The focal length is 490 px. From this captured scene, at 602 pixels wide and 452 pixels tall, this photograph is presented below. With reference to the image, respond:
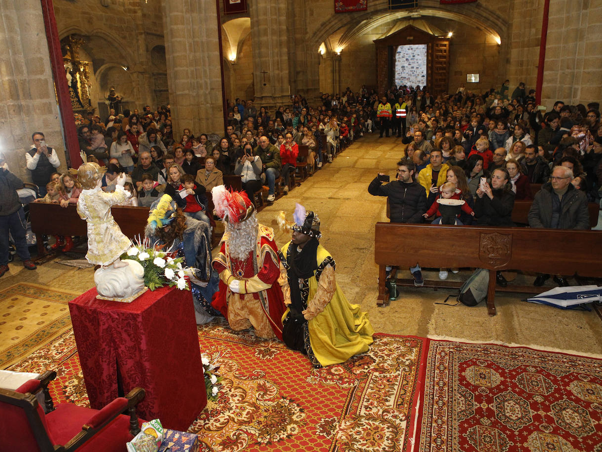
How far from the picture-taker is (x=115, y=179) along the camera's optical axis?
7954mm

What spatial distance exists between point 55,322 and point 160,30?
19.1m

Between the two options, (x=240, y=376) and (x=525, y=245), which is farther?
(x=525, y=245)

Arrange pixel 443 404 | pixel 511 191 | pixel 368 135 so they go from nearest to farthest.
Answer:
1. pixel 443 404
2. pixel 511 191
3. pixel 368 135

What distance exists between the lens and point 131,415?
9.56 ft

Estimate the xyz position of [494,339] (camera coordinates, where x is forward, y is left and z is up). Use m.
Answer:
(4.92, -1.91, -1.11)

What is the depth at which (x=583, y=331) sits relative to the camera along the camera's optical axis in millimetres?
5014

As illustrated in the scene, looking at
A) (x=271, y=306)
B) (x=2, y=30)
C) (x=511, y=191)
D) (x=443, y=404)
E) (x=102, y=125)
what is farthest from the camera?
(x=102, y=125)

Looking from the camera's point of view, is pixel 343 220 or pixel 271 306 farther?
pixel 343 220

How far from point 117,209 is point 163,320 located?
4.02m

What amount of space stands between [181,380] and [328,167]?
11112 mm

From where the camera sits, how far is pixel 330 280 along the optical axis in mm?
4403

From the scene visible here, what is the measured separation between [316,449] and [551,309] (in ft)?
11.0

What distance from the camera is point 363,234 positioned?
27.1 feet

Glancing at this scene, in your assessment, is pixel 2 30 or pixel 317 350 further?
pixel 2 30

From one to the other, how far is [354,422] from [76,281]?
461cm

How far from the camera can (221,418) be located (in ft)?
12.7

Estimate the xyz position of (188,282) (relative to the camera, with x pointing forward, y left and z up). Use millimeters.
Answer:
(3853, 880, -442)

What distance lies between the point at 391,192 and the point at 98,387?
397cm

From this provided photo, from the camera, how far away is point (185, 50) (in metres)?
12.2

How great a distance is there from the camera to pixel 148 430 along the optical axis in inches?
112

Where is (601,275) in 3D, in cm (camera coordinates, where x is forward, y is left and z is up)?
(523, -312, -51)

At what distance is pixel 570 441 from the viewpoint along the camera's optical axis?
3.54m
